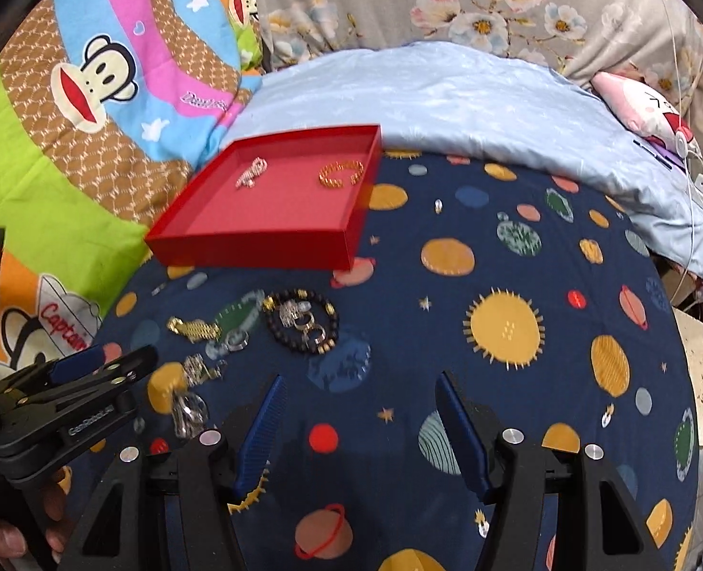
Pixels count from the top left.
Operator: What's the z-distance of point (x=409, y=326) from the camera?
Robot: 22.2 centimetres
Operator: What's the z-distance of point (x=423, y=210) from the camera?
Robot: 31.2 centimetres
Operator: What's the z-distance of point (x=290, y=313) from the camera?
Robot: 24.1 centimetres
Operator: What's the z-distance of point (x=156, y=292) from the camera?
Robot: 28.4 centimetres
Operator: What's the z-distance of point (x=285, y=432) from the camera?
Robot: 18.2 centimetres
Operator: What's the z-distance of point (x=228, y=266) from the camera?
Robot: 28.7 centimetres
